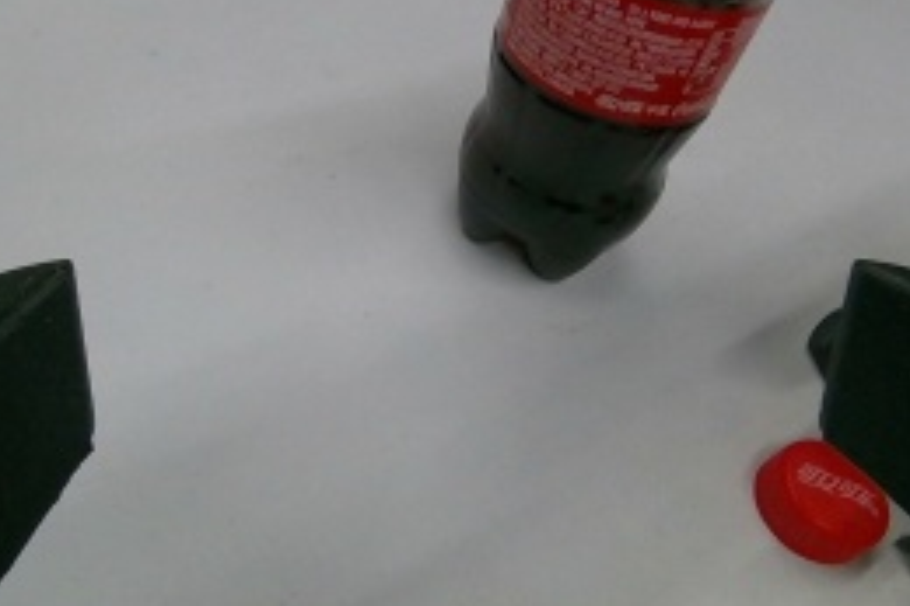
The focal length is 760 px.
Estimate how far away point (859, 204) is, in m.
0.292
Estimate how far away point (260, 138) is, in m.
0.255
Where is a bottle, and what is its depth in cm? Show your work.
Location: (610, 54)
Edge pixels: (497, 18), (721, 87)
Size in pixels = √((721 - 497)² + (87 - 18)²) = 234 px
Physical size ≈ 5.9 cm
Distance = focal length × physical size / size in pixels = 760 × 5.9 / 234 = 19.2 cm
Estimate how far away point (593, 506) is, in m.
0.194
